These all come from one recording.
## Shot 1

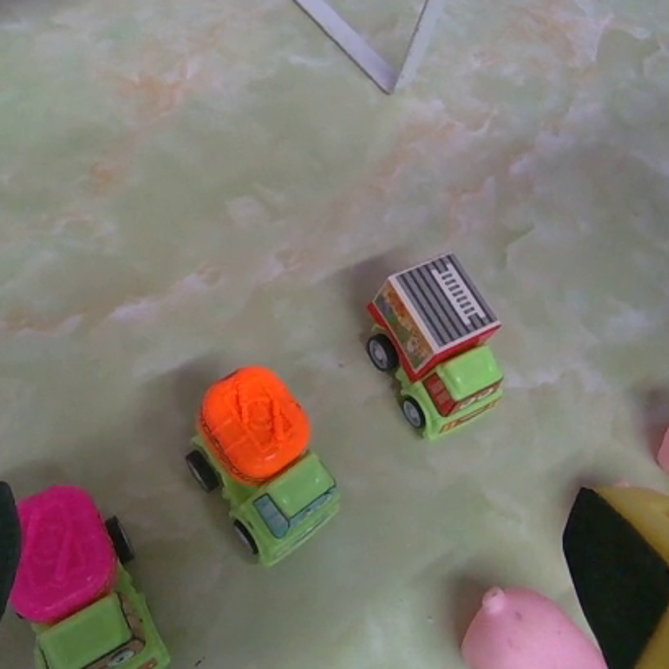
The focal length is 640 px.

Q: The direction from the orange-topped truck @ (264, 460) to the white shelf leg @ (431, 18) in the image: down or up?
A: Up
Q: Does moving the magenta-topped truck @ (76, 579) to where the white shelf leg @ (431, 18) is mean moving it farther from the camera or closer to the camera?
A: Farther
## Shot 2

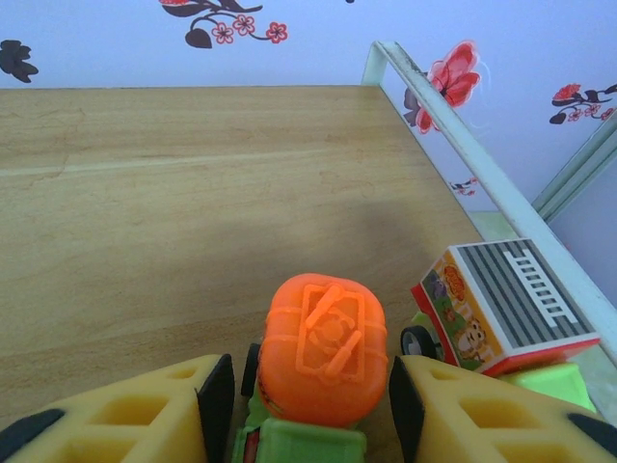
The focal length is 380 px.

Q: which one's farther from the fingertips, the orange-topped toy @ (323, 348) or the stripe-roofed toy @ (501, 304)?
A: The stripe-roofed toy
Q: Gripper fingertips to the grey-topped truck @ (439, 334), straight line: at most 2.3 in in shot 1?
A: No
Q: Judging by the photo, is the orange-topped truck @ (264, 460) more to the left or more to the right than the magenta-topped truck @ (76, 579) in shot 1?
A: Right
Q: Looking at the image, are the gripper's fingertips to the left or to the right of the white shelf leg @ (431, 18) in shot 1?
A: Left
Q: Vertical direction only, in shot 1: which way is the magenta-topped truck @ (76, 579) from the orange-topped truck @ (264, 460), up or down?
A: Down
